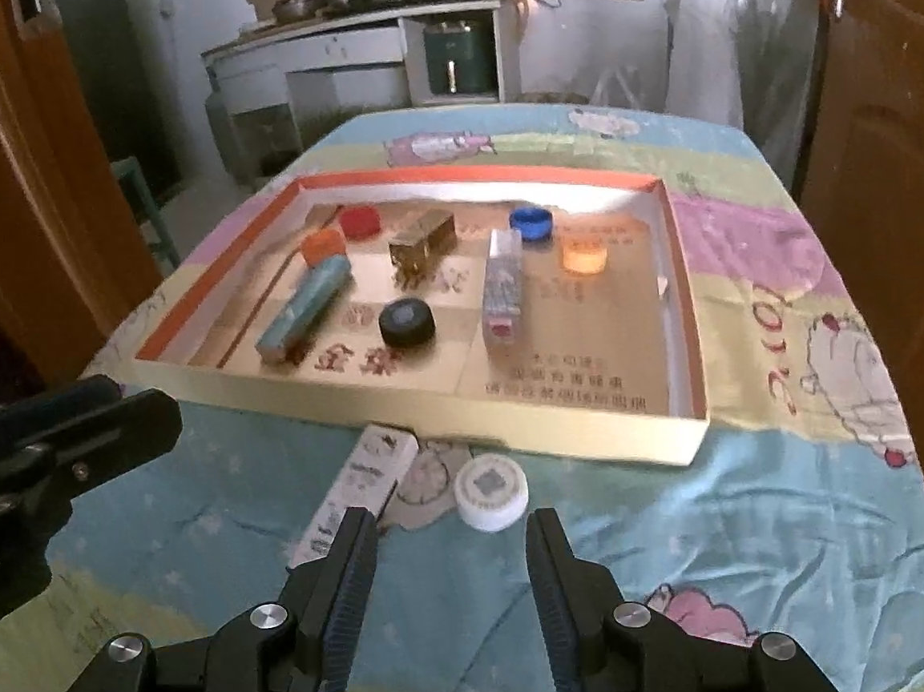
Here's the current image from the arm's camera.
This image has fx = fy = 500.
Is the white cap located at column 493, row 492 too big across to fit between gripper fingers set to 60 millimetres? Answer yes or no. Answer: No.
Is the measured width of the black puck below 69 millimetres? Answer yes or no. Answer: Yes.
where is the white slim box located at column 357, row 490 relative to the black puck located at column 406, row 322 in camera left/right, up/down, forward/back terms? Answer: Left: 15 millimetres, then down: 78 millimetres, then back: 60 millimetres.
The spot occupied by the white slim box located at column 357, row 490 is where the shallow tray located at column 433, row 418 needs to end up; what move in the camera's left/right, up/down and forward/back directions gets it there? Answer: Left: 31 millimetres, then down: 30 millimetres, then back: 10 millimetres.
